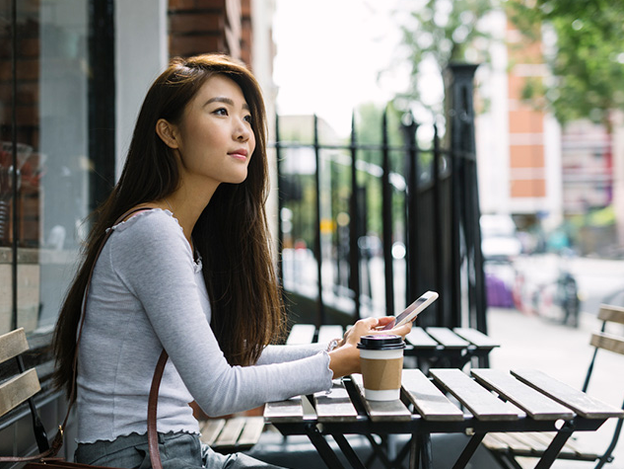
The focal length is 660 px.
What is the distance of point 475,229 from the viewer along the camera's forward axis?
4785mm

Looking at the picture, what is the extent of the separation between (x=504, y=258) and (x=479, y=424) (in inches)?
566

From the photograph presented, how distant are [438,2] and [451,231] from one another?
15.5 metres

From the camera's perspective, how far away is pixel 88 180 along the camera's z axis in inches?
154

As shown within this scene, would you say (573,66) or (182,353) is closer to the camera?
(182,353)

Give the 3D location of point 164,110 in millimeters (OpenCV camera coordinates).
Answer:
(-431, -362, 1922)

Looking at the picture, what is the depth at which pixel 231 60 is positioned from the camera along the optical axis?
2031 mm

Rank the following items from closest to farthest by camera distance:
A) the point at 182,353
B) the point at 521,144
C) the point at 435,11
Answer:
the point at 182,353, the point at 435,11, the point at 521,144

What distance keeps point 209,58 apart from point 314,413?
3.57 feet

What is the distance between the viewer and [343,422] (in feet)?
5.71

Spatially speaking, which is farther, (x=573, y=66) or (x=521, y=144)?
(x=521, y=144)

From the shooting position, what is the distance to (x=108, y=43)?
3.87 m

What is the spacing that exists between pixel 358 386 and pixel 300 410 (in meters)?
0.33

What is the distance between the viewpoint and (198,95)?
1923mm

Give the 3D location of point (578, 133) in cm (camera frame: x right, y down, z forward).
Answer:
(2272, -859, 5686)

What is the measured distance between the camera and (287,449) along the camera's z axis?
11.5 feet

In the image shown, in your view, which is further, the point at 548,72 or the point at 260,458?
the point at 548,72

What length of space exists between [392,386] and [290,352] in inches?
20.5

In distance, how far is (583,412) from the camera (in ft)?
5.62

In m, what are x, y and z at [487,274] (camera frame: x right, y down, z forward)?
(3.76, 0.87, 14.28)

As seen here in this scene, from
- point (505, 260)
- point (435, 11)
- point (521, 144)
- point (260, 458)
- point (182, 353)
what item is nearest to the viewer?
point (182, 353)

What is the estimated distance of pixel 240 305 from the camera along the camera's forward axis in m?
2.14

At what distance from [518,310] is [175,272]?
43.7 ft
